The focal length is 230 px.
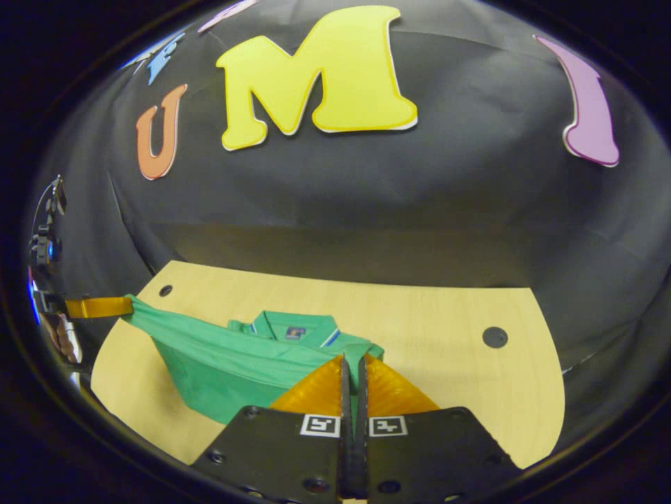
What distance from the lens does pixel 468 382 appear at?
0.25m

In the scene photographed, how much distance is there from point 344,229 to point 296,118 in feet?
0.74

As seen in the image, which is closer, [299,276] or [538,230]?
[538,230]

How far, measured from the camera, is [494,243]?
31.7cm

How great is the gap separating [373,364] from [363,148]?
29.3 cm

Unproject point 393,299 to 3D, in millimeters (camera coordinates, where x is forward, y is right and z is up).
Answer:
(438, 119, -112)

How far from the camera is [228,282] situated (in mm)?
543

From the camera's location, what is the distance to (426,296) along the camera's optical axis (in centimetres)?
43.2

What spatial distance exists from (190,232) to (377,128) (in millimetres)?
531

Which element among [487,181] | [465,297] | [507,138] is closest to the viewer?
[507,138]

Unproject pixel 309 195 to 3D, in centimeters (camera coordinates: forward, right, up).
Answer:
(35.3, -4.4, 10.4)

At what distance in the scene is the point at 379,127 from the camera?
25.3 centimetres

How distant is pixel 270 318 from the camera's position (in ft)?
1.39

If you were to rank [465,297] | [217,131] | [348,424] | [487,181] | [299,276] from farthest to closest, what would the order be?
1. [299,276]
2. [465,297]
3. [217,131]
4. [487,181]
5. [348,424]

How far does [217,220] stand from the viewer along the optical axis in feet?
1.49

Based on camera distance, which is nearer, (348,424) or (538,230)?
(348,424)

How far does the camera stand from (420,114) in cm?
22.3

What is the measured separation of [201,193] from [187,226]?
0.14 metres

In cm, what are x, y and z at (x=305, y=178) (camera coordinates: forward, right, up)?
(33.7, -4.9, 13.4)

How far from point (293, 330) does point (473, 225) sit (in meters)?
0.38

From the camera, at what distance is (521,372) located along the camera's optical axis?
0.22 metres

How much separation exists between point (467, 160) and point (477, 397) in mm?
399

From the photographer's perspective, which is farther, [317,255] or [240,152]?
[317,255]
